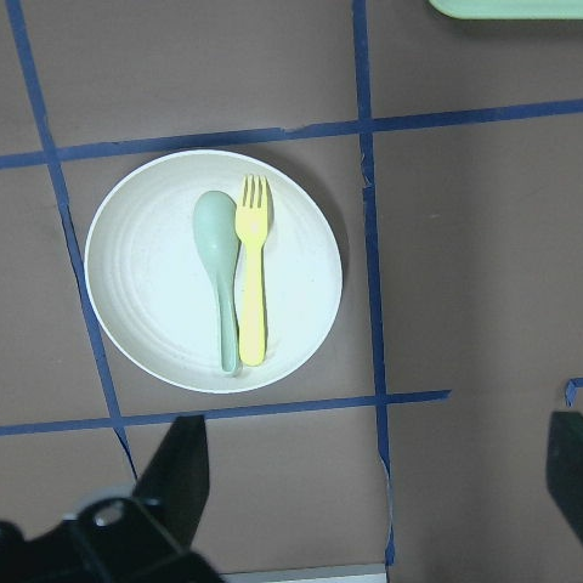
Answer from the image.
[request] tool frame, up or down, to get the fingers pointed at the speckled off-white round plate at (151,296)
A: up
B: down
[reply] B
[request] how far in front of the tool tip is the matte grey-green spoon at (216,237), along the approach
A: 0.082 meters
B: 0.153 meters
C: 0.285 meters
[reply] C
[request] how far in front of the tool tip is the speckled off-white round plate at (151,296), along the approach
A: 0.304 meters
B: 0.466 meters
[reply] A
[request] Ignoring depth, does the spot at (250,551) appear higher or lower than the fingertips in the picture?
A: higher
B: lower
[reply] B
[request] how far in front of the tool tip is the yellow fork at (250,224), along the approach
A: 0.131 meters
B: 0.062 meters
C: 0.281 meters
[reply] C
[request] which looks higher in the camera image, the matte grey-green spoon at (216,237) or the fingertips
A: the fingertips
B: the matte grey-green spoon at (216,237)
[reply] B
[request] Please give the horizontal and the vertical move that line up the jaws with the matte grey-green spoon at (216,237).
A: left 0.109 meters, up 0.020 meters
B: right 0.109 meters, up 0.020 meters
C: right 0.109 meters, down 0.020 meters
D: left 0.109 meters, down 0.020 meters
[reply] A
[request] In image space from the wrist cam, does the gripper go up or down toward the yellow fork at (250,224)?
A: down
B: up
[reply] B
